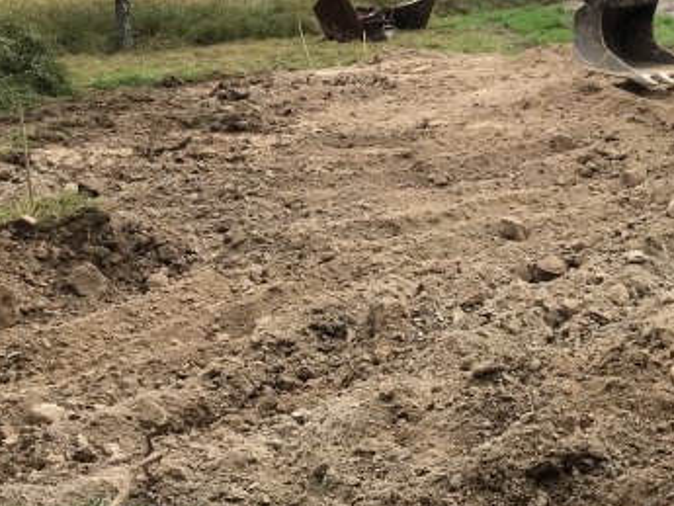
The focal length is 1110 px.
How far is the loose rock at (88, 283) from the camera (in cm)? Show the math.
Edges: (64, 281), (110, 281)
True size ≈ 28.2 cm
Size in pixels = 110 − 64 = 46 px
Distance from the camera = focal length × true size ÷ size in pixels = 1110 × 28.2 ÷ 46 = 680.5 cm
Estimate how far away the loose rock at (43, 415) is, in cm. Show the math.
Edges: (24, 416), (68, 416)
True size ≈ 20.7 cm
Size in pixels = 68 − 24 = 44 px
Distance from the camera = focal length × true size ÷ size in pixels = 1110 × 20.7 ÷ 44 = 522.2 cm
